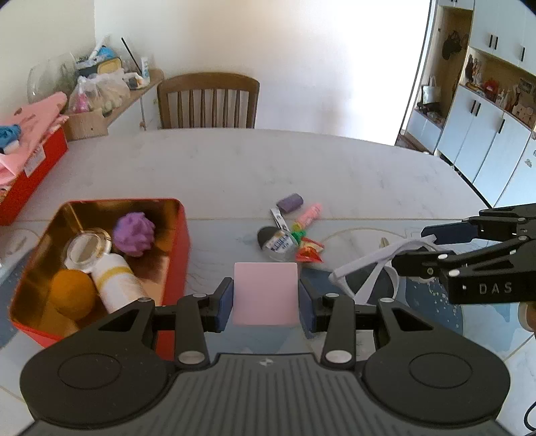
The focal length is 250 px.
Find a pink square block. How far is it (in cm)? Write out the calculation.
Position in the image: (265, 288)
Opposite edges: (265, 262), (265, 325)
Size in pixels = 325 - 262 = 63 px
Physical size ~ 4.0 cm
Distance from the camera = focal length * physical size / size in pixels = 250 * 4.0 / 63 = 15.9 cm
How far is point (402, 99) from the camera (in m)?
1.12
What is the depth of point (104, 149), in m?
0.48
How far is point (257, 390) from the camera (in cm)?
4.6
